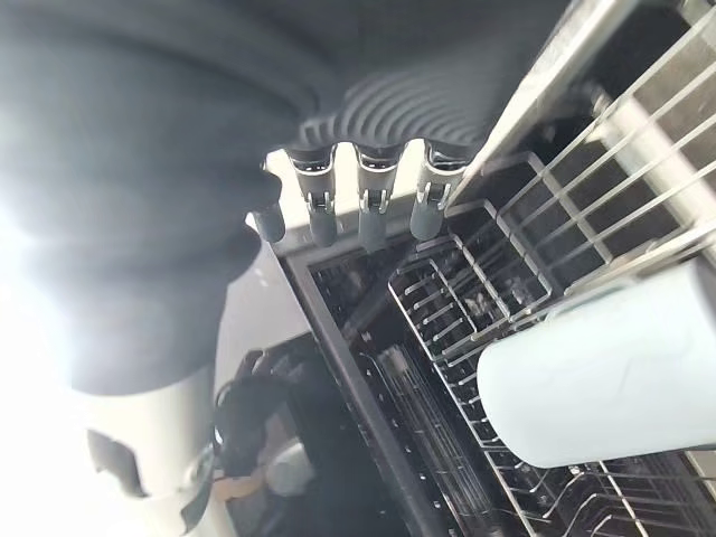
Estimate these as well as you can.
farthest of the surface at (318,350) and the surface at (168,86)	The surface at (318,350).
distance to the surface at (112,464) minus distance to the surface at (232,95)	32 millimeters.
the surface at (449,85) depth	64 millimeters.
the surface at (206,320) distance from viewpoint	66 millimeters.
the surface at (168,86) to the surface at (206,320) dist	39 millimeters.
the surface at (302,123) depth (from camera)	65 millimeters.
